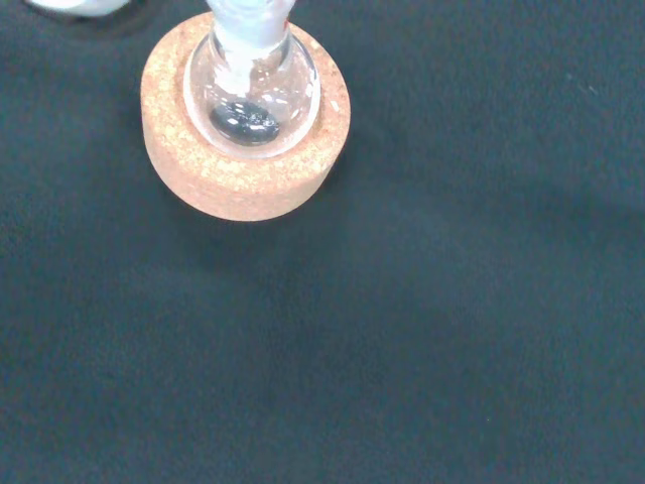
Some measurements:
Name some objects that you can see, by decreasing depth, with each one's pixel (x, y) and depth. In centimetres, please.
cork ring stand: [217, 184], 21.8 cm
round-bottom glass flask: [252, 90], 21.2 cm

